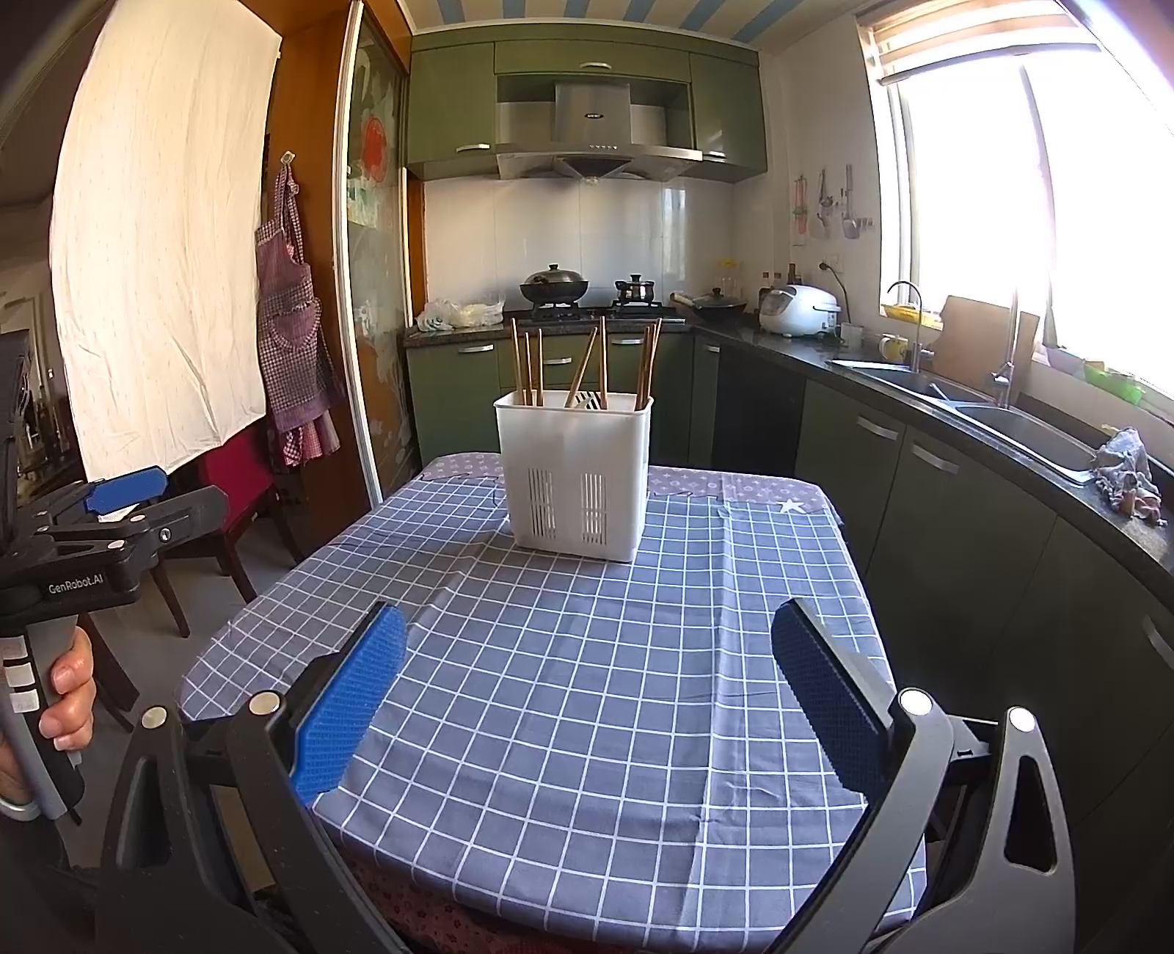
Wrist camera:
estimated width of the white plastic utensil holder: 5.5 inches.
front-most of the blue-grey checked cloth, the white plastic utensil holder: The blue-grey checked cloth.
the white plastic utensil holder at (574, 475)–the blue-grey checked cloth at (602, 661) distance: 6.8 inches.
